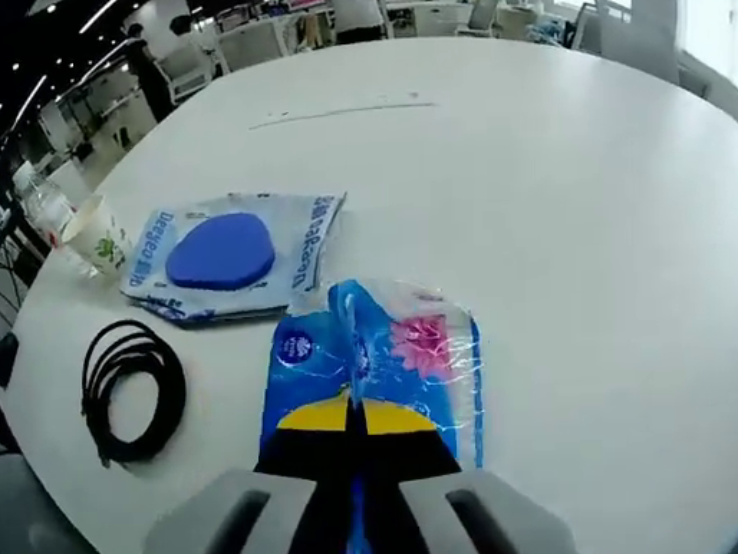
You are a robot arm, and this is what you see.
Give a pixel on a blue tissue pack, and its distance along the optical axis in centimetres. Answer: (372, 360), 11.5 centimetres
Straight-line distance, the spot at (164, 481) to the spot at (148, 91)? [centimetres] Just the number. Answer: 400.2
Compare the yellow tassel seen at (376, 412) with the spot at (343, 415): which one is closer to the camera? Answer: Not in frame.
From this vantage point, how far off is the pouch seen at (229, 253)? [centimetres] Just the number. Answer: 22.7
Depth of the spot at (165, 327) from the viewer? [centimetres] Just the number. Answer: 20.6
